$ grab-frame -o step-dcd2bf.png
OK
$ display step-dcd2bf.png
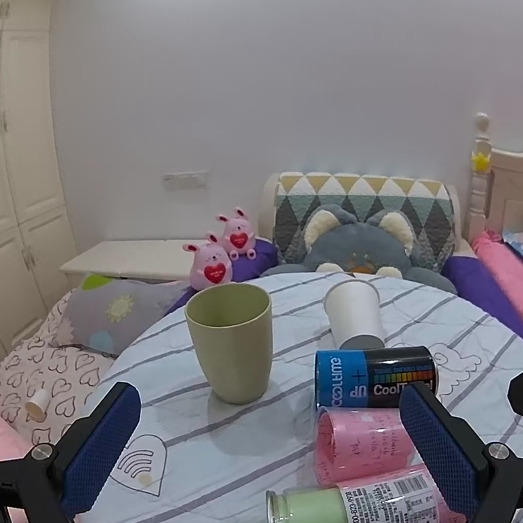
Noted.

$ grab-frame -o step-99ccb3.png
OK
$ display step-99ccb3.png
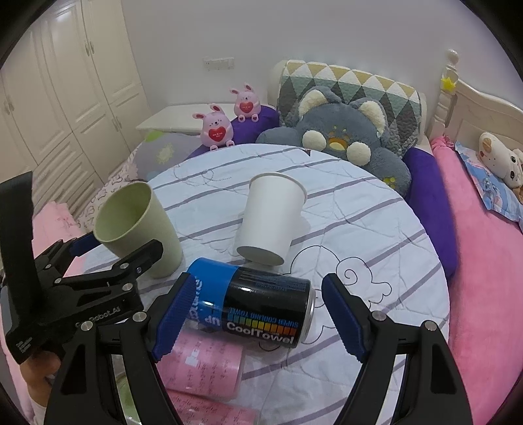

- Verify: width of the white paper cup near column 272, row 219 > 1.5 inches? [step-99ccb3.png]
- yes
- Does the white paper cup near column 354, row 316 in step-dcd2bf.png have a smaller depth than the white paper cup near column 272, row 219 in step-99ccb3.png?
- no
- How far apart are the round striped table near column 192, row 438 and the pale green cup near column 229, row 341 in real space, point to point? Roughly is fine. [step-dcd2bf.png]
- roughly 4 inches
